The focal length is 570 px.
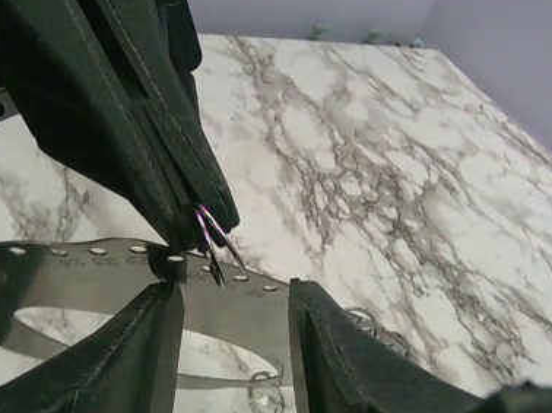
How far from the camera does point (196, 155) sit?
0.13m

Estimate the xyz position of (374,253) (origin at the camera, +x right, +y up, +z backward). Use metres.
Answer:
(0.087, -0.042, -0.513)

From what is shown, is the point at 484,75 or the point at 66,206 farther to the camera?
the point at 484,75

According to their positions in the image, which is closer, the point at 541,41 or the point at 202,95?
the point at 202,95

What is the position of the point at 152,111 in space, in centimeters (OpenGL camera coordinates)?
(-2.8, 2.1, -12.7)

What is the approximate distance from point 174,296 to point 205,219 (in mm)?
21

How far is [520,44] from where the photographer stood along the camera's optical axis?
0.81 meters

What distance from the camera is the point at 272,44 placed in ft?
2.48

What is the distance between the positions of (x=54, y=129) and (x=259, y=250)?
316 mm

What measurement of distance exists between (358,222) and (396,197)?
0.231 feet

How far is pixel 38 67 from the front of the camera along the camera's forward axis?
0.489 ft

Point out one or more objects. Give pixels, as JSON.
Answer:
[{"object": "keyring", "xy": [209, 234]}]

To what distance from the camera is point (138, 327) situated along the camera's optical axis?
10.5 cm

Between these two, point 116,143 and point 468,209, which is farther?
point 468,209

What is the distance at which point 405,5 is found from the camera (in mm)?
910

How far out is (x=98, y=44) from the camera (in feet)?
0.42

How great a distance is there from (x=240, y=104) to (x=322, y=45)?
23.0 cm

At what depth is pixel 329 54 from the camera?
30.95 inches
